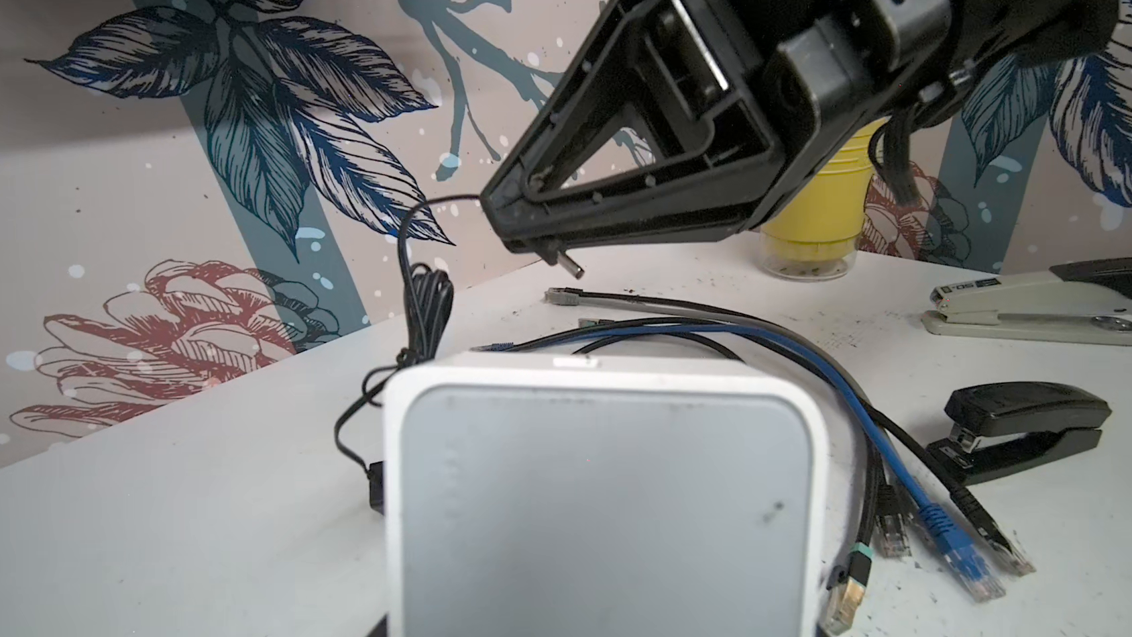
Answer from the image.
Exceeds 4 in in width: the stapler at (x=1045, y=420)?
=> no
What's the camera's distance to the stapler at (x=1045, y=420)?
=> 10.1 in
